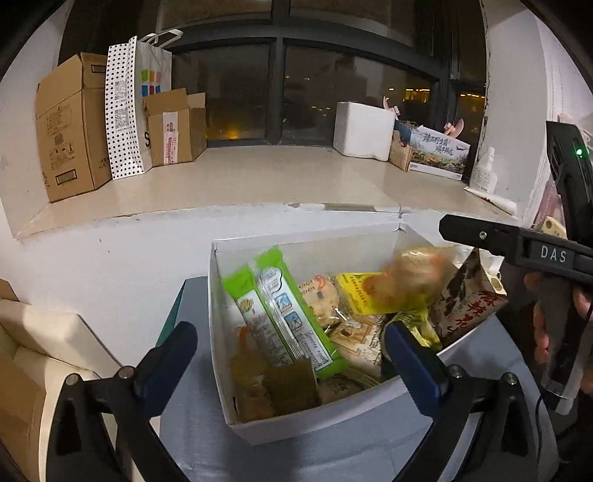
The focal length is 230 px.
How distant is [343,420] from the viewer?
193mm

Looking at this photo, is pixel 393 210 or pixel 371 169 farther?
pixel 371 169

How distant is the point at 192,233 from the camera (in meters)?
0.33

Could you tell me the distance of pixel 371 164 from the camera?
0.61m

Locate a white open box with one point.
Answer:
[222, 297]

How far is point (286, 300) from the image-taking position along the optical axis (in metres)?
0.23

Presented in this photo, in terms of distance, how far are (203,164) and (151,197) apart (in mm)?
222

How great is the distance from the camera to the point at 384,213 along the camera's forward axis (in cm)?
35.5

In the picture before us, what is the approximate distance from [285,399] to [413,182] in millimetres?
559

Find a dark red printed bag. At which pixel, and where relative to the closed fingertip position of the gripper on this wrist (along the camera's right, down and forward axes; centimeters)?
(471, 300), offset (17.9, 0.9, 4.3)

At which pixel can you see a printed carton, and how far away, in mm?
(439, 152), 591 mm

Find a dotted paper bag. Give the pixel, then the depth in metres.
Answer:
[133,108], 0.367 metres

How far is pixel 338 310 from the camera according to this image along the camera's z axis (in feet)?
0.81

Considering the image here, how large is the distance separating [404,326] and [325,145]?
2.723 ft

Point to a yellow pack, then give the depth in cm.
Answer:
(361,293), 27.7 cm

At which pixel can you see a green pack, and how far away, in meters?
(293, 315), 0.223 meters

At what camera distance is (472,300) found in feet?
0.56

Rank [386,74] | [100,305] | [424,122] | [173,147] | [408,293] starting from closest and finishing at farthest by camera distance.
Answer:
1. [408,293]
2. [100,305]
3. [173,147]
4. [386,74]
5. [424,122]

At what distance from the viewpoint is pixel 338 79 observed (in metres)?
0.64

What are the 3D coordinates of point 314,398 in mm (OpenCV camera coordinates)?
(21, 130, 180)

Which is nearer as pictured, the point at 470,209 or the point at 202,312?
the point at 202,312

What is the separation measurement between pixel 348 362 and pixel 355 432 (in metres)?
0.09

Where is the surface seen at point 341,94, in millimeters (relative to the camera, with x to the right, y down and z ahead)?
(183, -603, 677)
